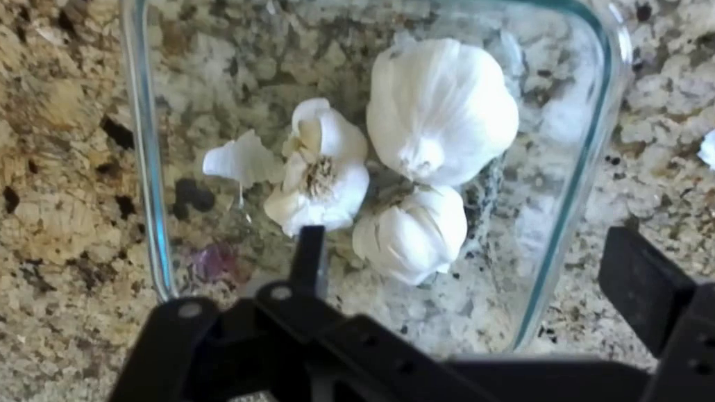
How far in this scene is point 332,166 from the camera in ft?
0.707

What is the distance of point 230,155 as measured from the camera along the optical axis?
250 mm

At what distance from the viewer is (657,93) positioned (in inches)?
8.43

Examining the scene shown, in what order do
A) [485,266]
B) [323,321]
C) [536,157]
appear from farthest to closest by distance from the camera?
[485,266], [536,157], [323,321]

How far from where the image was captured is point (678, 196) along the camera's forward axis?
23.4 centimetres

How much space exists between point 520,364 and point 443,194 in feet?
0.445

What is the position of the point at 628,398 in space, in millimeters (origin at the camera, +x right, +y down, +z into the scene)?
(46, 33, 85)

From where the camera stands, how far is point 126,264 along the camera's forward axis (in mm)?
303

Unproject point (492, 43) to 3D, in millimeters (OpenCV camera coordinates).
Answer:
(57, -67, 214)

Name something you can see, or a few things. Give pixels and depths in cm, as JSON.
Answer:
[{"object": "large smooth garlic", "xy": [442, 116], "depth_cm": 19.0}, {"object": "speckled granite countertop", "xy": [28, 231], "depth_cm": 30.2}, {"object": "smaller garlic", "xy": [414, 234], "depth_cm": 21.5}, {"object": "loose papery garlic flake", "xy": [243, 160], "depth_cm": 25.2}]

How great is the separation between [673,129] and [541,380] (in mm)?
179

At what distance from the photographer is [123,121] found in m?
0.259

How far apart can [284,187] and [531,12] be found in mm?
128

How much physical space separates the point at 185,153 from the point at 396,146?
4.73 inches

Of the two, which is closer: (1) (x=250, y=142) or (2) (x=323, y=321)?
(2) (x=323, y=321)

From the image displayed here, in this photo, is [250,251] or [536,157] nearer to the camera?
[536,157]

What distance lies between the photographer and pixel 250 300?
120mm

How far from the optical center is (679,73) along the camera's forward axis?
209mm
